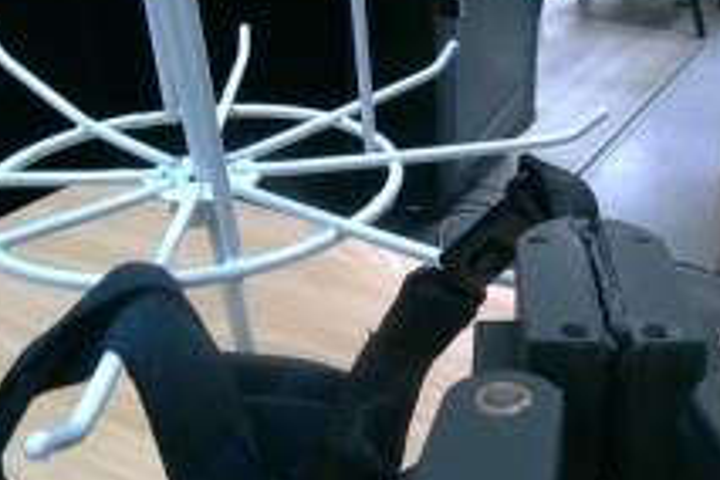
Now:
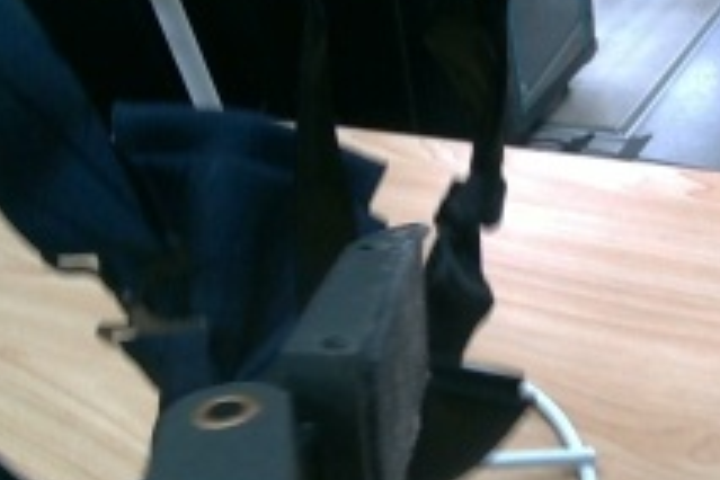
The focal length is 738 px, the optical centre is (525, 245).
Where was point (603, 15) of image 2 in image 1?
[545, 84]
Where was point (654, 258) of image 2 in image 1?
hidden
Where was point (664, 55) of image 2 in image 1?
[597, 133]
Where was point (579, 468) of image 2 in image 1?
out of view
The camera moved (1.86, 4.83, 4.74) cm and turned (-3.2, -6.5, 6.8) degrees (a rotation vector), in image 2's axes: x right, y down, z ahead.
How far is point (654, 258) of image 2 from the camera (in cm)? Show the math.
Match in image 1: hidden, so can't triangulate
Depth by eye ≈ 35.9 cm
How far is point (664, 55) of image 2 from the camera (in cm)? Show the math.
Match in image 1: (597, 133)
Lens distortion: small
With the camera's turn undone = (597, 133) rotated by (3.2, 6.5, -6.8) degrees = (667, 75)
Parallax in y = 75 - 55 = 20 px
Pixels from centre = 75 - 245 = -170 px
Depth = (focal length · move down - pixels from centre · move ahead) / parallax = (738 · 4.83 - (-170) · 4.74) / 20 = (3564.54 - (-805.8)) / 20 = 4370.34 / 20 = 218.5 cm
